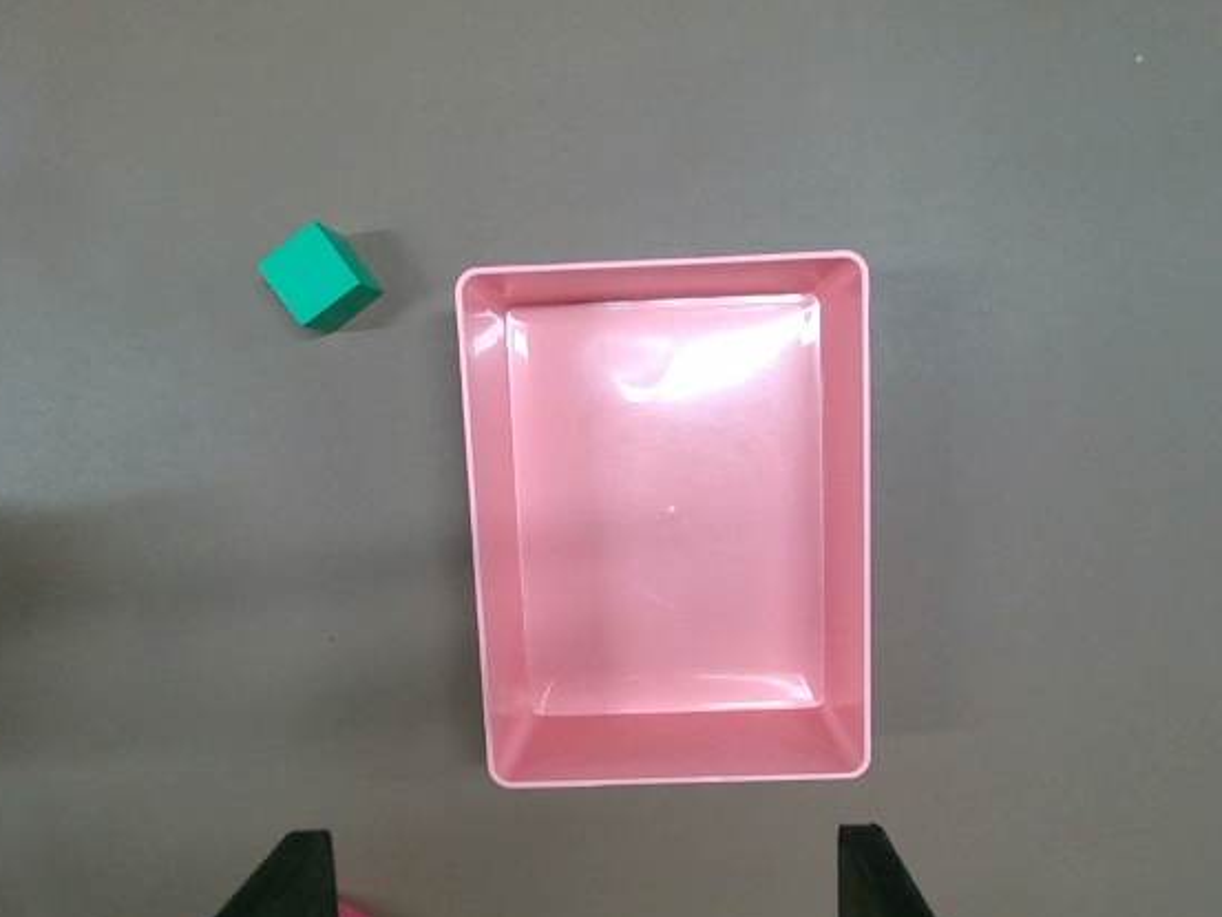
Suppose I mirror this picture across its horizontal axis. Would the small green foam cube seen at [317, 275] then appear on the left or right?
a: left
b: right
a: left
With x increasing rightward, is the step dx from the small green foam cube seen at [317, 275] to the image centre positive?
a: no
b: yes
b: yes
